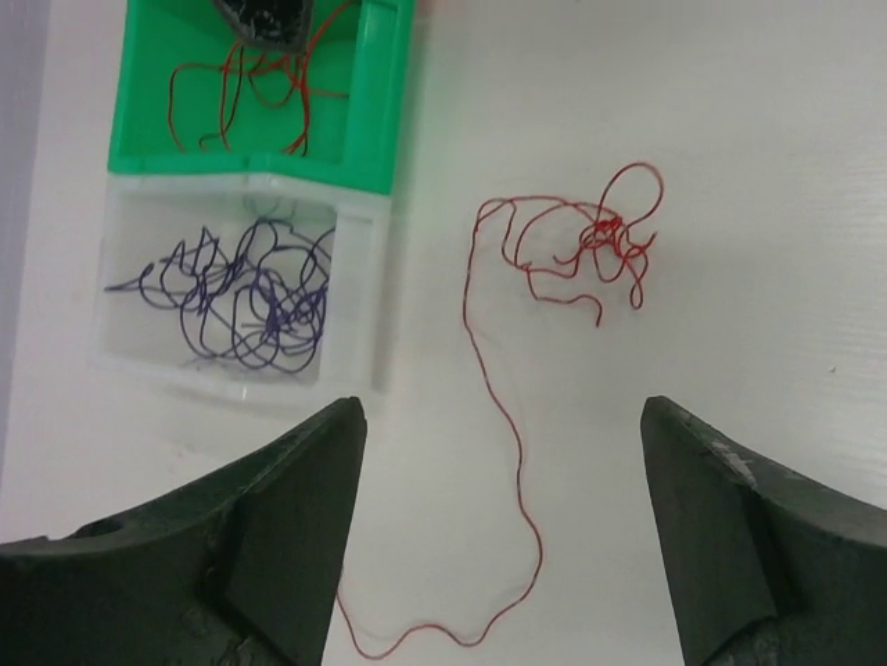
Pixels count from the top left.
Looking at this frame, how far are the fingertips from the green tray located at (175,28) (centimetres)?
38 centimetres.

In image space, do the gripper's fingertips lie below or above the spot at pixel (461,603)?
Above.

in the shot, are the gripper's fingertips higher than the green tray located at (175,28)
No.

